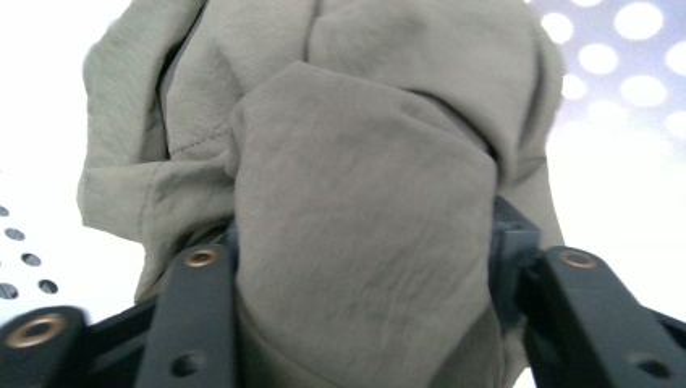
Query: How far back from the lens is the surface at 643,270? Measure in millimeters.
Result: 139
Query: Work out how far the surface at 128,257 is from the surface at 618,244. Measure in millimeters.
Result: 214
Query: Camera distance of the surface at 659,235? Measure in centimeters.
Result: 13.4
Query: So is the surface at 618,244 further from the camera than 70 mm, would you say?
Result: Yes
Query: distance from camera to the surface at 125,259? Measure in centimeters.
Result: 16.3
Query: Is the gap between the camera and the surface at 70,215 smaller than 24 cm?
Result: Yes
